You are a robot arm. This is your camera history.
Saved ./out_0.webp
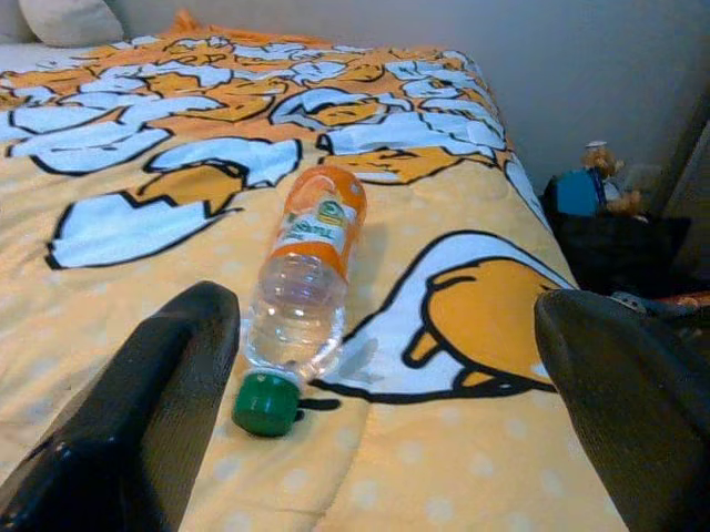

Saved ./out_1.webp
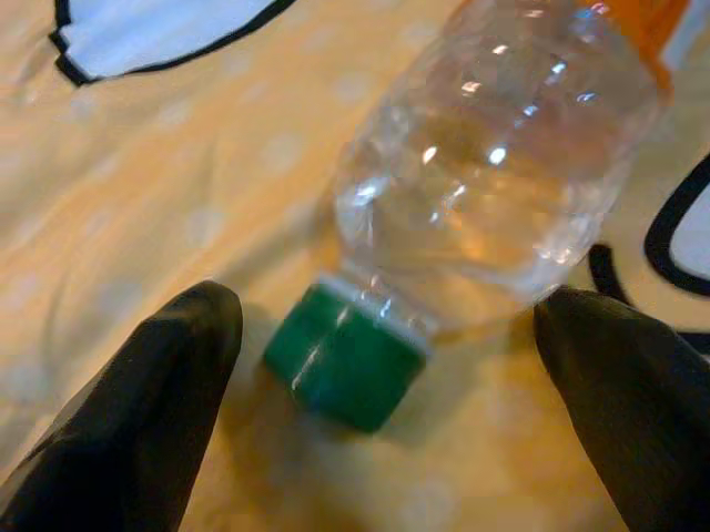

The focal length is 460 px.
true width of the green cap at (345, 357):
0.029 metres
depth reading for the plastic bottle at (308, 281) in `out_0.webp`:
0.247 metres
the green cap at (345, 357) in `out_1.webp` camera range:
0.089 metres
